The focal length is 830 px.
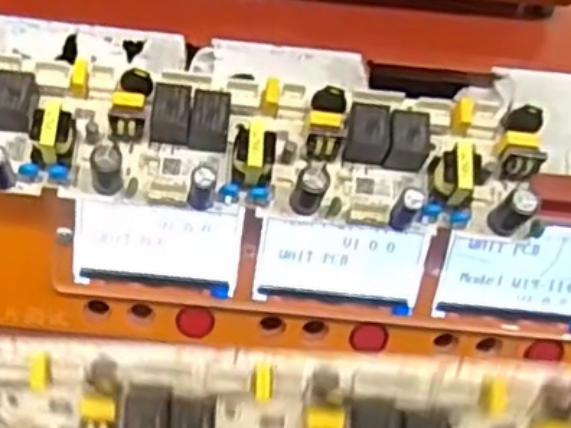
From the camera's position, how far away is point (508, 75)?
38.5 cm

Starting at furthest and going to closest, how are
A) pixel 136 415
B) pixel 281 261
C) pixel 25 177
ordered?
1. pixel 281 261
2. pixel 25 177
3. pixel 136 415

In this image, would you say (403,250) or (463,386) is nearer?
(463,386)

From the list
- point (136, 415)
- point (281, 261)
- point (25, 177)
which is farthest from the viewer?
point (281, 261)

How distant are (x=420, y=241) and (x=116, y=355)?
143mm

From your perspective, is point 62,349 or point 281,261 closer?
point 62,349

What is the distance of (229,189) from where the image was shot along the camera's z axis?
1.082ft

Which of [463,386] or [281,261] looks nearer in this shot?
[463,386]

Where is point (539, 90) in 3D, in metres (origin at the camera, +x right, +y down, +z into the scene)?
(0.109, -0.054, 0.382)

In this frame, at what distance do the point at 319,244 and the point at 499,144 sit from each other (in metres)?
0.084

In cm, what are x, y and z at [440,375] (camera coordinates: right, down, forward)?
(5.5, 5.8, 30.2)

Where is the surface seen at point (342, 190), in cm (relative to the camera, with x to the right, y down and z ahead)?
(2.3, -0.9, 34.5)

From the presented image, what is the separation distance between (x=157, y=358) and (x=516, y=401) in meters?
0.128

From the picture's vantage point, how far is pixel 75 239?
1.159ft

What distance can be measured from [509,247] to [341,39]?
0.390ft

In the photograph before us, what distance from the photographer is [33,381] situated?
283 millimetres

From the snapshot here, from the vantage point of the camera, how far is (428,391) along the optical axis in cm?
30.1

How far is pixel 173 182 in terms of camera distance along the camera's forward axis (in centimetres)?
32.9

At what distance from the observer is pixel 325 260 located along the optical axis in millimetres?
367

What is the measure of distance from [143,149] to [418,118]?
0.112 m

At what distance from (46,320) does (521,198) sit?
209 millimetres

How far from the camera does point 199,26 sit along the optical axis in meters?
0.374

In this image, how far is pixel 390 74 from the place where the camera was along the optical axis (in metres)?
0.379
